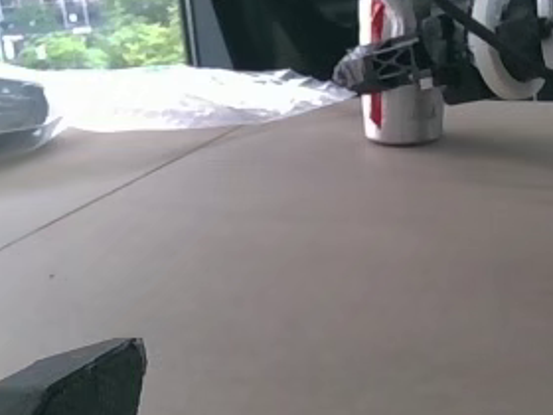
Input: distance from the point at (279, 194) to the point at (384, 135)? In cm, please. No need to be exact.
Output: approx. 12 cm
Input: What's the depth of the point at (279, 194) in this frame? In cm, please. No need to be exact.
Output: approx. 43 cm
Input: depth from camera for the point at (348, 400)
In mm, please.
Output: approx. 221 mm
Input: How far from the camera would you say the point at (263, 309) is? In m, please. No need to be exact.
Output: approx. 0.29 m
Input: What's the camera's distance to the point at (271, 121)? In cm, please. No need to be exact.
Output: approx. 62 cm
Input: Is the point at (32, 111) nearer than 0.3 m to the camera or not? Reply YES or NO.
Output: NO
